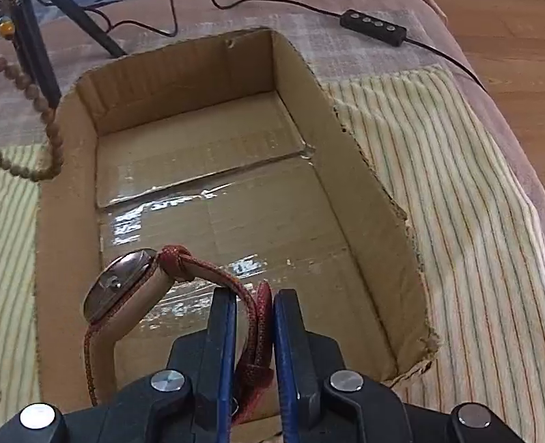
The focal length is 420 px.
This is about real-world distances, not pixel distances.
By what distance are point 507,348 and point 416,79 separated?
0.227 meters

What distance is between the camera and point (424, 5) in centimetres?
43.4

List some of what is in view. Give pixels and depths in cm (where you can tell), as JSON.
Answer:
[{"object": "cardboard box", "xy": [387, 206], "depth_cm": 19.7}, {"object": "wristwatch", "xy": [134, 285], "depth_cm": 11.2}, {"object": "striped cloth", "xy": [483, 193], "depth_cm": 26.4}, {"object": "wooden bead necklace", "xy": [8, 42]}, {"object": "inline switch", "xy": [373, 29], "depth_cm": 37.5}]

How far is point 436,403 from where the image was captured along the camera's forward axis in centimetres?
20.2

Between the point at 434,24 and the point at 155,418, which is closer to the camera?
the point at 155,418

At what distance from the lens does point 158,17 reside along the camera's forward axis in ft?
1.435

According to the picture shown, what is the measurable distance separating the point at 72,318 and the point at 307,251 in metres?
0.140

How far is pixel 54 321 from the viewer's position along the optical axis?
18.6 centimetres

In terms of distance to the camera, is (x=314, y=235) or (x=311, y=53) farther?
(x=311, y=53)

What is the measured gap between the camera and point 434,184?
10.74 inches

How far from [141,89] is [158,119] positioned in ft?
0.105

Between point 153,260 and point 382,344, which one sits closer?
point 153,260

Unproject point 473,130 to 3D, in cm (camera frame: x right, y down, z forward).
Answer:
(15.7, -6.7, 29.5)

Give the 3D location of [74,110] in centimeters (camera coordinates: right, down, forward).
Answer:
(-14.7, -8.1, 28.1)

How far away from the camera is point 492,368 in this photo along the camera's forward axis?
0.207 metres

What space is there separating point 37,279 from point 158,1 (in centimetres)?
41.2

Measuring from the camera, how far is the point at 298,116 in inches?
11.59

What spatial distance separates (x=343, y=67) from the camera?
1.169 feet
